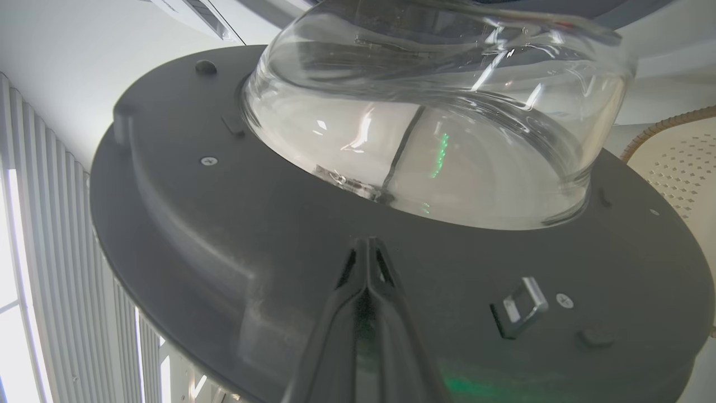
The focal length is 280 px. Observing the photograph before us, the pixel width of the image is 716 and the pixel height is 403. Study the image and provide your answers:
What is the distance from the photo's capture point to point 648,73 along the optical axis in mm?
277

